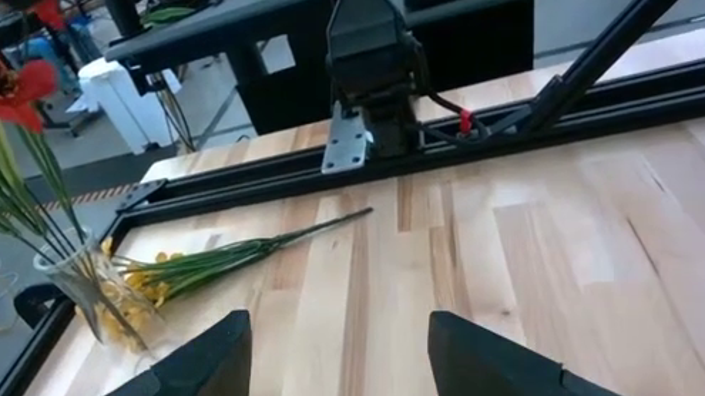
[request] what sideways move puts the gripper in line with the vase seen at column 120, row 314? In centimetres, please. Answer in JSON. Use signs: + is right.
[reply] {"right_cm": -15.4}
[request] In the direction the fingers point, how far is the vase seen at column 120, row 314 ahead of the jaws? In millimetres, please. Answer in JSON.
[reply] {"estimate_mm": 229}
